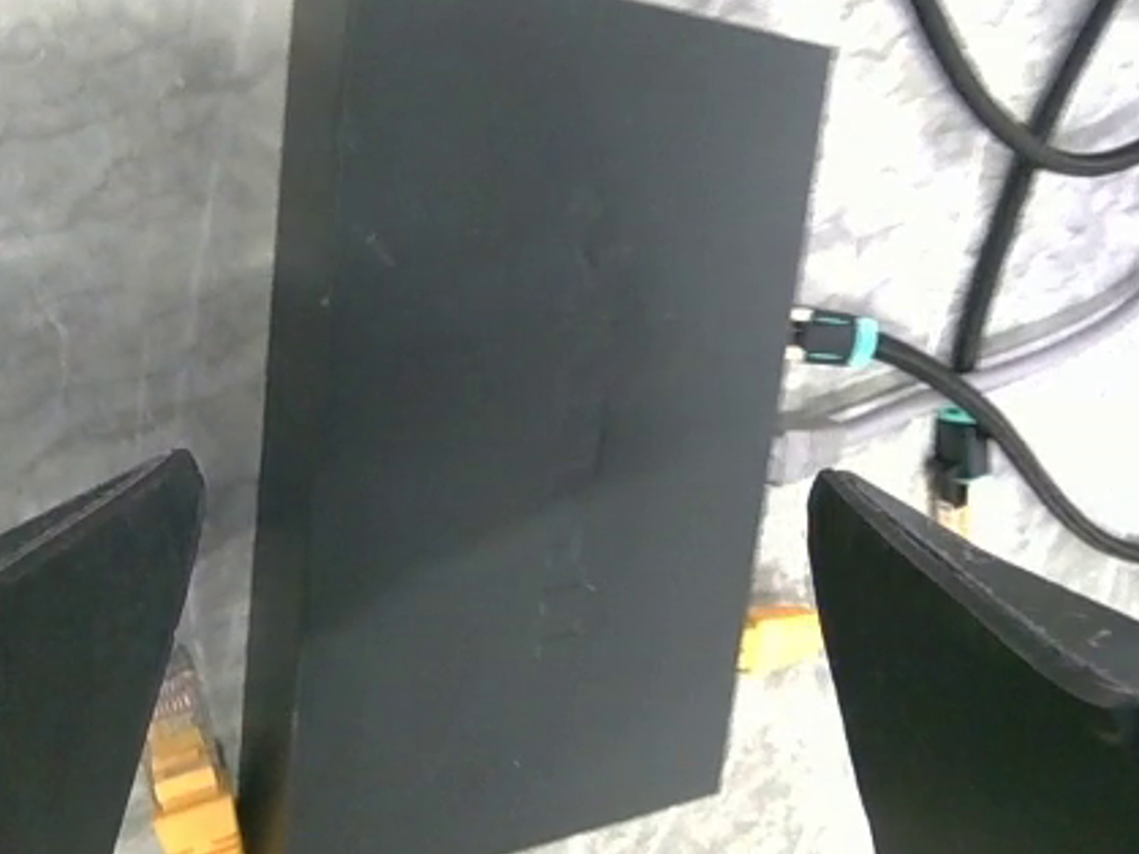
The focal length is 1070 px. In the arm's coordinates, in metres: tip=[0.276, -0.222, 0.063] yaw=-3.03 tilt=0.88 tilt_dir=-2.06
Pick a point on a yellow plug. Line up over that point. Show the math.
Yellow plug: pixel (194, 790)
Spot straight below the gripper: (412, 443)
Error right in the image ~ -0.033 m
Error up in the image ~ -0.060 m
Image right, in the arm's axes = (cos(yaw), sin(yaw)) = (cos(-3.03), sin(-3.03)) = (-0.994, -0.111)
Image up, in the arm's axes = (-sin(yaw), cos(yaw)) = (0.111, -0.994)
Move = error right * image right + error up * image up = -0.033 * (-0.994, -0.111) + (-0.060) * (0.111, -0.994) = (0.026, 0.063) m
New position = tip + move = (0.276, -0.222) + (0.026, 0.063) = (0.302, -0.159) m
Length of the move = sqrt(0.026**2 + 0.063**2) = 0.068 m
Lined up before the move (within 0.02 m)? 0.068 >= 0.02, so no
